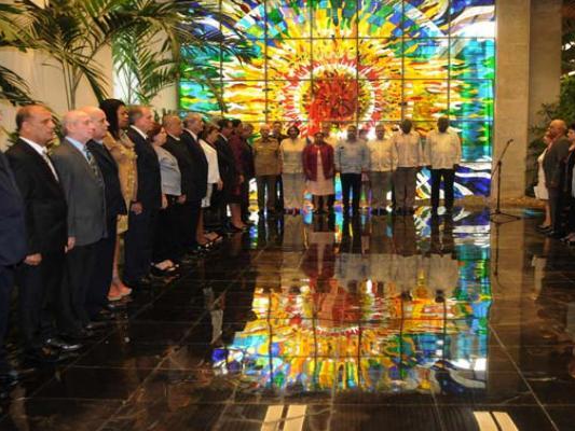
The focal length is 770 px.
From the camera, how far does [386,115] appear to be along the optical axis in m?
17.1

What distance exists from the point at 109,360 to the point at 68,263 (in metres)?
0.85

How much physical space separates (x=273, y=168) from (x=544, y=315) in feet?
26.9

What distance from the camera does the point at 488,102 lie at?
54.4ft

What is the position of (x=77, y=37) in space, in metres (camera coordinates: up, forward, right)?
(1.55, 6.82, -1.82)

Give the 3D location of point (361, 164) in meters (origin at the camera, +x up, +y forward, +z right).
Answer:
(0.92, 13.72, 1.33)

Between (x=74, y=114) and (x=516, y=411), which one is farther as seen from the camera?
(x=74, y=114)

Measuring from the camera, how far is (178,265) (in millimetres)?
8251

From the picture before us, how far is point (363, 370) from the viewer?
4.47 metres

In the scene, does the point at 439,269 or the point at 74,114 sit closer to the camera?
the point at 74,114

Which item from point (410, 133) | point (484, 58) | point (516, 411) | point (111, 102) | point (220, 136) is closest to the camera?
point (516, 411)

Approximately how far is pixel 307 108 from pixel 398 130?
327 cm

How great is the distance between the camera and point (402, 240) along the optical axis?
33.2ft

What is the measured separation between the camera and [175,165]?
7.87 m

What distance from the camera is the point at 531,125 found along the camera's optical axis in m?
16.0

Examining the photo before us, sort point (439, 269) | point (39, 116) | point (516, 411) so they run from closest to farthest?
point (516, 411) < point (39, 116) < point (439, 269)

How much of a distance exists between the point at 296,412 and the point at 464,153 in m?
13.6

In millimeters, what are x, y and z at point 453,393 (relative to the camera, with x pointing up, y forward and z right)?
(-949, 4052, 882)

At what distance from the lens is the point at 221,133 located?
11.8 meters

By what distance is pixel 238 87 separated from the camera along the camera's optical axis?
680 inches

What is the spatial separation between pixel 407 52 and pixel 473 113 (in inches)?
78.3

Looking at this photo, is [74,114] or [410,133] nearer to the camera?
[74,114]

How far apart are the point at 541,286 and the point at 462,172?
1008 centimetres
